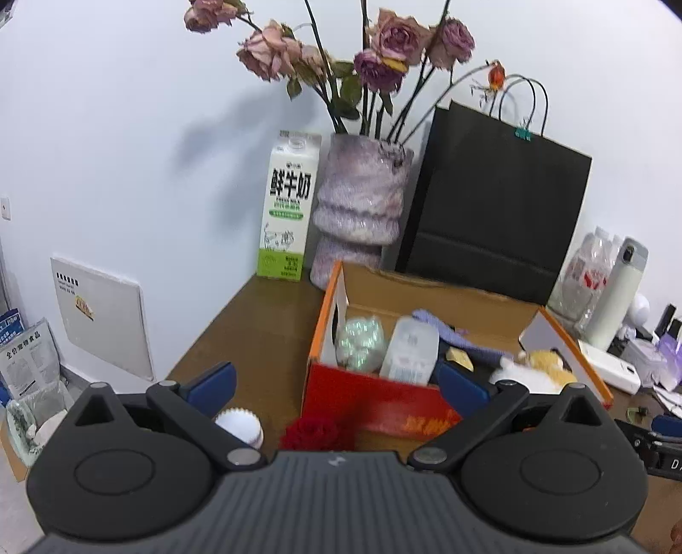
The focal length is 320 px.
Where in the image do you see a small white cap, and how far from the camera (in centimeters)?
(238, 424), 22.8 centimeters

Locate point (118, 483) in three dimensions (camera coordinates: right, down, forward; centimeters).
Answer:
(-4.2, 3.8, 4.1)

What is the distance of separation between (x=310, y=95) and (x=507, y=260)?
0.43 m

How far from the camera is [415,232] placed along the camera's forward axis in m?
0.45

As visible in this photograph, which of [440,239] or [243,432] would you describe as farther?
[440,239]

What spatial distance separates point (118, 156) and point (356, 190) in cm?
58.2

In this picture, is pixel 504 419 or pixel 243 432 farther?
pixel 243 432

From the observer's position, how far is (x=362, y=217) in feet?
1.43

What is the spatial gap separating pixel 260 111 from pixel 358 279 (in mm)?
358

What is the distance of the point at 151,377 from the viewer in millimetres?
819

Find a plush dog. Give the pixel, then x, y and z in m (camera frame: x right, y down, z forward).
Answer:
(537,367), at (0.240, 0.098, 0.319)

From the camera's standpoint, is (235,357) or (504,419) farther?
(235,357)

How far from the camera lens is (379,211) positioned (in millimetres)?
430

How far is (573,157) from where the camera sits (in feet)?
1.18

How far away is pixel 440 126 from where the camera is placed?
15.80 inches

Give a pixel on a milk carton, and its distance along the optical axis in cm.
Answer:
(285, 209), 47.0 cm

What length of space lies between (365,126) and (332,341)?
280 mm

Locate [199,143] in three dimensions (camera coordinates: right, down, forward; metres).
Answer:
(-0.272, -0.280, 0.542)

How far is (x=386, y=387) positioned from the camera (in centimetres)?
23.3

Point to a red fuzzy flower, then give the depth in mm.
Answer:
(317, 433), 216 mm

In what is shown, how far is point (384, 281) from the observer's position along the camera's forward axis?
0.45 m
